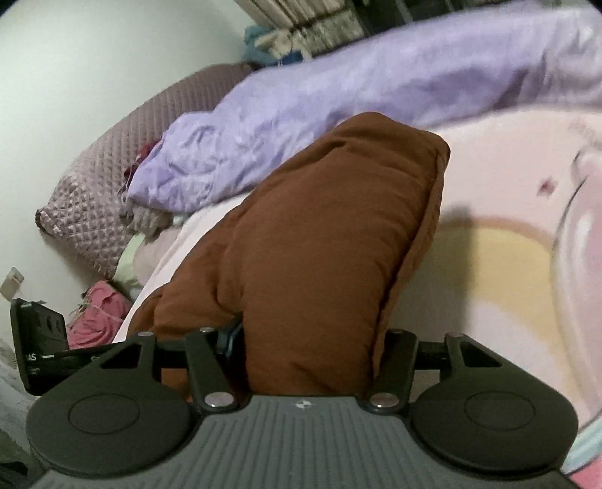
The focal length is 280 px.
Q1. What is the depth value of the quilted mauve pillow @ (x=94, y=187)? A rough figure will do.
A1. roughly 103 cm

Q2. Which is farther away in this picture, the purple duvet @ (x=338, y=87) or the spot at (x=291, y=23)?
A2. the spot at (x=291, y=23)

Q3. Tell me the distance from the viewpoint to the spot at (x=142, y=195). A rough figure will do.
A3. roughly 85 cm

